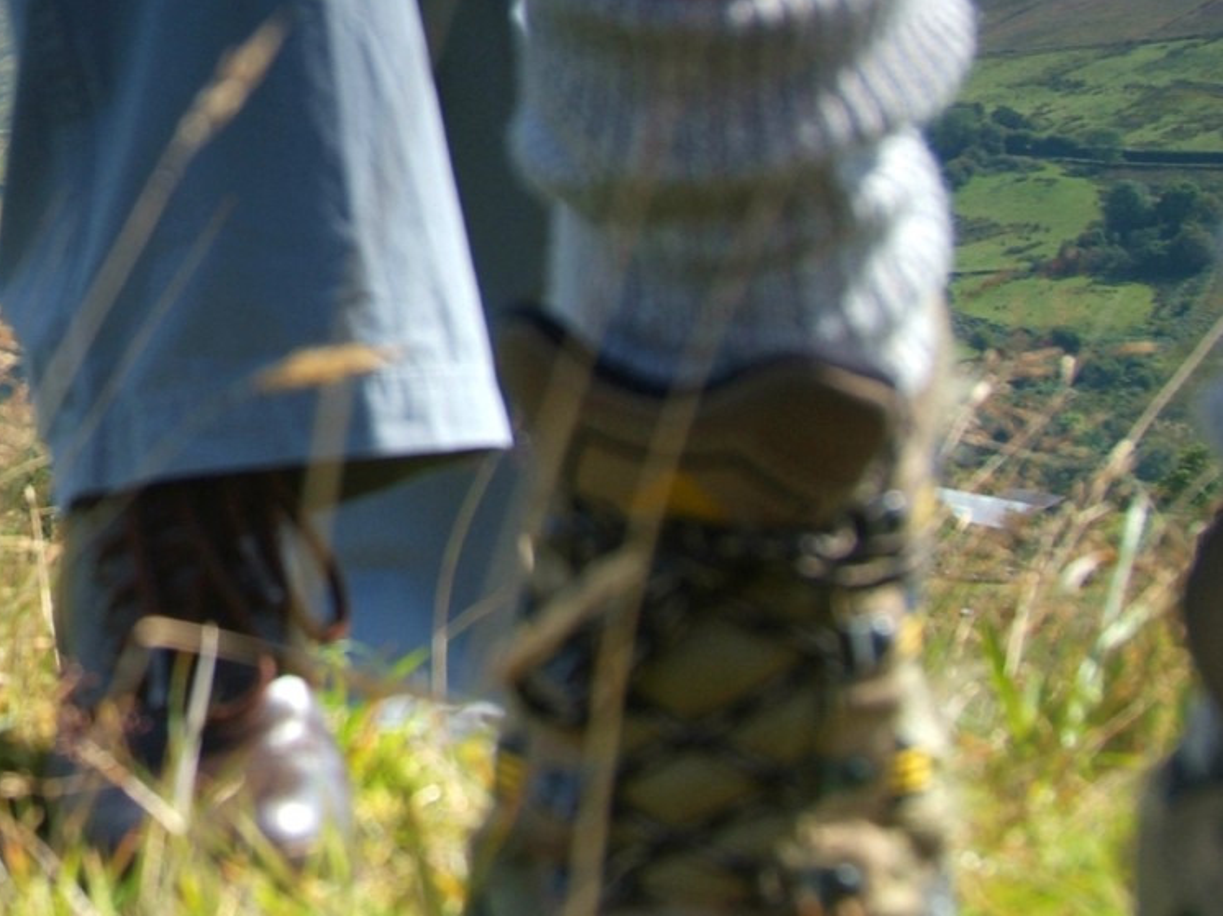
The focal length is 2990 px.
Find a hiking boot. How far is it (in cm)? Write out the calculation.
Location: (184, 638)
Opposite edges: (174, 482), (215, 805)
Size in the image = √((215 - 174)² + (805 - 482)²) = 326 px
Physical size ≈ 13.0 cm
Depth = focal length · physical size / size in the image = 2990 · 13.0 / 326 = 119.2 cm
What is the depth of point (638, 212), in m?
1.160
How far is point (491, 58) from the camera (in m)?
1.263
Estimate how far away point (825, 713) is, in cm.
115.9
